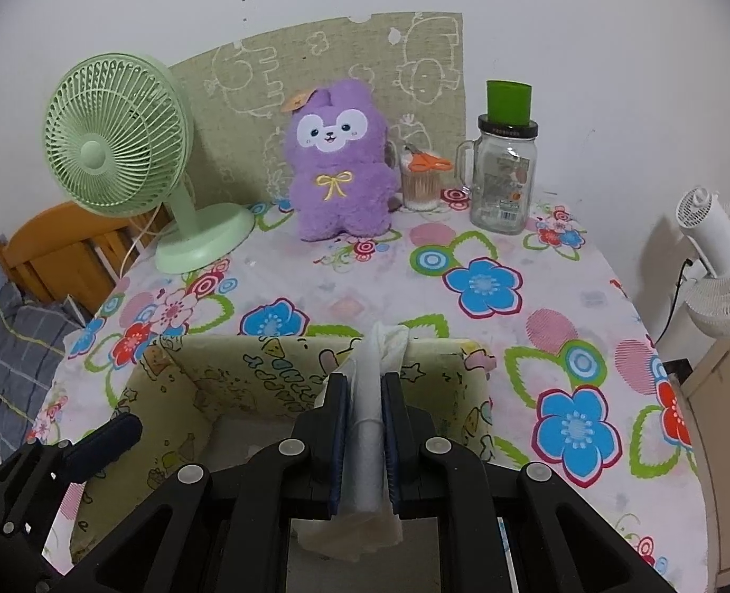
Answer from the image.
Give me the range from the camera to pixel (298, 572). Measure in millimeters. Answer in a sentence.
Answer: Pixel (298, 572) lies at roughly 141 millimeters from the camera.
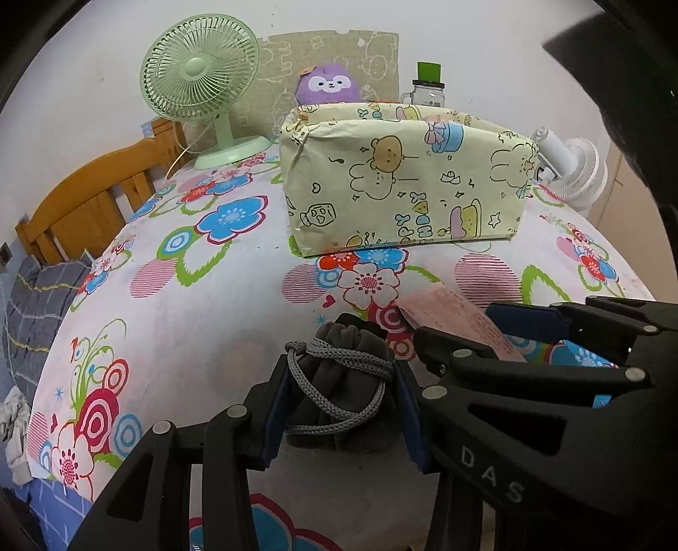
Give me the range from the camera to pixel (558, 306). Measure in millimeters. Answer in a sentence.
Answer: Pixel (558, 306) lies at roughly 100 millimeters from the camera.
